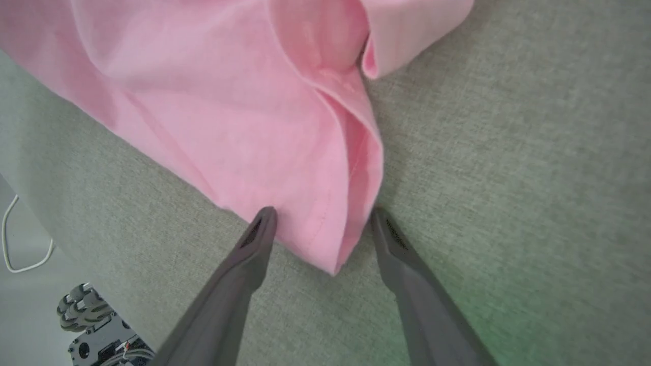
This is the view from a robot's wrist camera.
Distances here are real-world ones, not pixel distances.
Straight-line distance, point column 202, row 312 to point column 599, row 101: 0.132m.
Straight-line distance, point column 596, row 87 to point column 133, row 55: 0.196m.
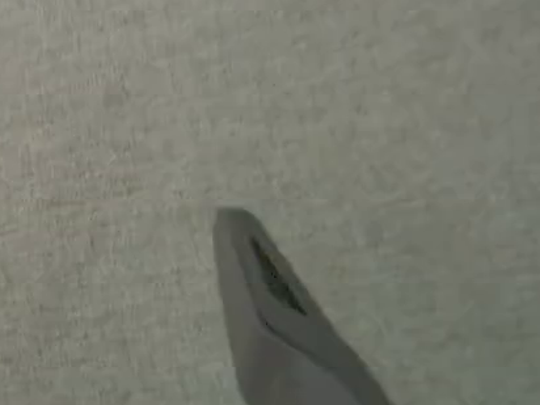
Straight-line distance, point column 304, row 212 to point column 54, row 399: 0.069m.
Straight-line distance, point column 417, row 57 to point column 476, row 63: 0.012m.
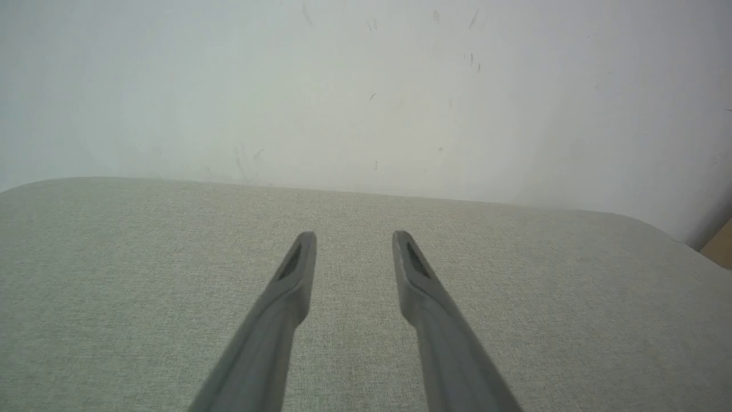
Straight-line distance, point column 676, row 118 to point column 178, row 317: 0.966m.
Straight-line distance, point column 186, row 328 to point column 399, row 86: 0.478m.
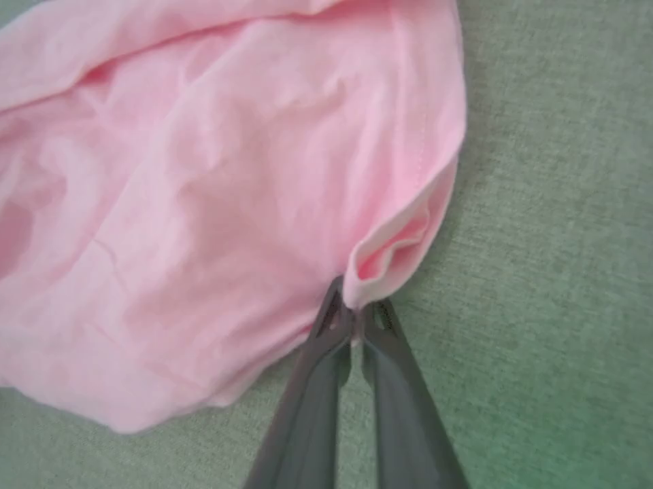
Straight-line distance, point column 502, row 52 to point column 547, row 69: 0.014m.
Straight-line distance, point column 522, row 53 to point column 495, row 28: 0.012m.
